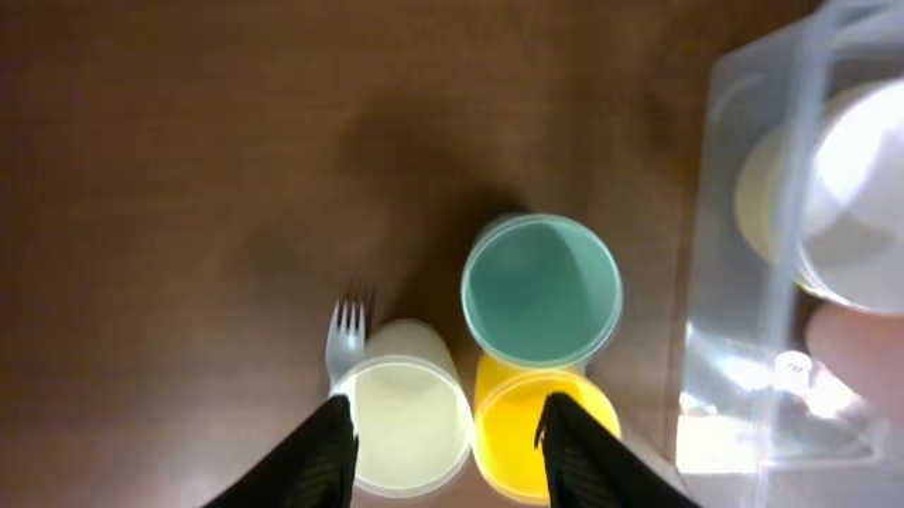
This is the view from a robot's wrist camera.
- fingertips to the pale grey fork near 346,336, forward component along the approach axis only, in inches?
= 7.1
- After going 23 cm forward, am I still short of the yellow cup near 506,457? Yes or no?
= No.
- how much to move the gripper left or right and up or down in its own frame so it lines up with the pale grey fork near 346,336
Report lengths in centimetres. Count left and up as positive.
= (+7.1, -11.1)
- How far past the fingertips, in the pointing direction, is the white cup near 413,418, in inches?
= 4.6
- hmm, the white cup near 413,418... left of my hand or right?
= left
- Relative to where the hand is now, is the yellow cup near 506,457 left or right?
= right
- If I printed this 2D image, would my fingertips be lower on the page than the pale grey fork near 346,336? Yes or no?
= Yes.
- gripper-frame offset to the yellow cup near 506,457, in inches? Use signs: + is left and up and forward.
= (-1.2, -5.6, +4.3)
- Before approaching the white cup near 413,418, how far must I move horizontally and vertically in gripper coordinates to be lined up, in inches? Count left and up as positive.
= (+0.9, -4.8)
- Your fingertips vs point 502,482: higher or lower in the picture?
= Higher.
